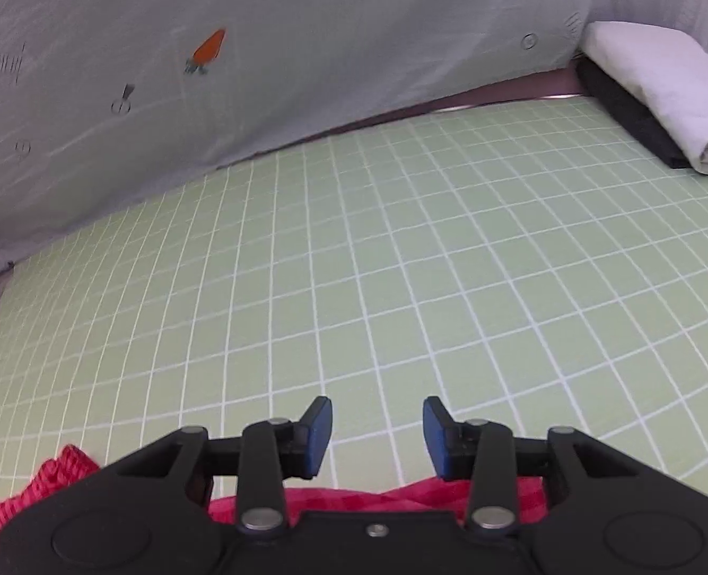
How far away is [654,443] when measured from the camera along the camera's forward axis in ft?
0.559

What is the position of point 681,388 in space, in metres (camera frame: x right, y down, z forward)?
(0.212, 0.063, 0.186)

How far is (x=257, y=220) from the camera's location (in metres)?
0.417

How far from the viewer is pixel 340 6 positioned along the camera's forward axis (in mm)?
383

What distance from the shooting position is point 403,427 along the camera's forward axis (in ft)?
0.729

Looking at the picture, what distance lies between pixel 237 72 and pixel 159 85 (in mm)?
101

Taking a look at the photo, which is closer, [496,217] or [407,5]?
[496,217]

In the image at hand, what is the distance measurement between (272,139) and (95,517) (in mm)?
543

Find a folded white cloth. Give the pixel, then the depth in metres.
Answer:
[685,98], 0.310 metres

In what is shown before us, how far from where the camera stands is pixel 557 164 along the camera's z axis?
38.2 cm

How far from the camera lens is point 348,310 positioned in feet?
0.975

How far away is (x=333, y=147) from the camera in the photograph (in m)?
0.508

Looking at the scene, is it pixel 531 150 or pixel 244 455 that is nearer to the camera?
pixel 244 455

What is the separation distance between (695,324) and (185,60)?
0.575 m

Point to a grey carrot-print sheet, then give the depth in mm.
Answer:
(267, 45), 407 mm

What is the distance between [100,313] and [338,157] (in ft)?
1.111

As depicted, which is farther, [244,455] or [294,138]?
[294,138]

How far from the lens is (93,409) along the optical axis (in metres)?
0.283

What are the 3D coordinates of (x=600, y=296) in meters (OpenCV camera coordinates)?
(0.181, 0.005, 0.253)
